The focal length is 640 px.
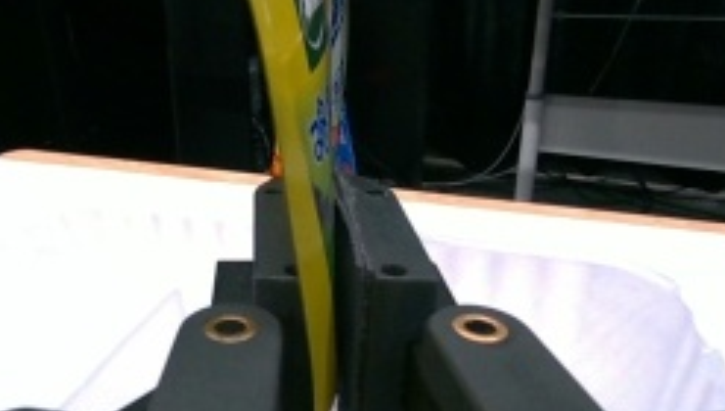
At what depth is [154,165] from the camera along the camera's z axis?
58.2cm

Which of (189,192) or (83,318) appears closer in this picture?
(83,318)

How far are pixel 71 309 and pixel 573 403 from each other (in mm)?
249

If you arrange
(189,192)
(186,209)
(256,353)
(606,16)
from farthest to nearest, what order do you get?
(606,16) > (189,192) > (186,209) > (256,353)

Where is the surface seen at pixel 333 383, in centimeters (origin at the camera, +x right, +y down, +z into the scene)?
(-0.4, 2.4, 8.7)

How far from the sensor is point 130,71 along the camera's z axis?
144.7 centimetres

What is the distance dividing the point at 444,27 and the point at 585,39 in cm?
40.2

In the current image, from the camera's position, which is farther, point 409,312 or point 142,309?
point 142,309

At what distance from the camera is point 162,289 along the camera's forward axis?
26.6cm

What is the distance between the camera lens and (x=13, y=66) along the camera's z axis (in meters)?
1.346

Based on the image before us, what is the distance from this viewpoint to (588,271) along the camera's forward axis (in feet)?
0.691

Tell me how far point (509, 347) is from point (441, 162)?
2087mm

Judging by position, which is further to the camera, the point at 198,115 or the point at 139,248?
the point at 198,115

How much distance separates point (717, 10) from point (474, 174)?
0.750 m

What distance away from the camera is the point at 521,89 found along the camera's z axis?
195.5cm

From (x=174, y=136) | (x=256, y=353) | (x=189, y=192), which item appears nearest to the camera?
(x=256, y=353)

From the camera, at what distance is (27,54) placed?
53.98 inches

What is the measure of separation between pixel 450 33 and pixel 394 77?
40.6cm

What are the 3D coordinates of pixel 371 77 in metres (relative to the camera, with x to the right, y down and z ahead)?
(0.018, -0.332, 1.682)

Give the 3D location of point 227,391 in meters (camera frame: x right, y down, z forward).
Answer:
(-0.013, 0.018, 0.061)

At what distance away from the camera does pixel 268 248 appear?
0.087 m

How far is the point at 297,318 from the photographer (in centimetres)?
8.1

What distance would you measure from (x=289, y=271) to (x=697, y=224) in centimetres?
44.0
